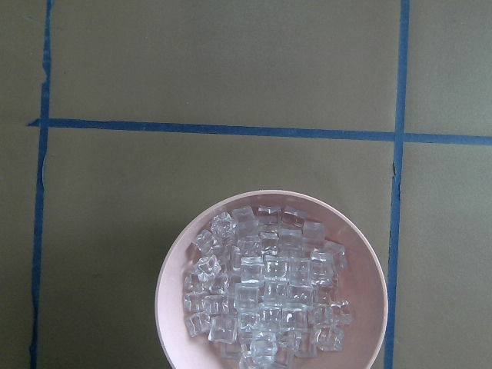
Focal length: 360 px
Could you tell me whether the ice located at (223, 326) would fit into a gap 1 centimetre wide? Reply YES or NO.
NO
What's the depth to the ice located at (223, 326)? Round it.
35 centimetres
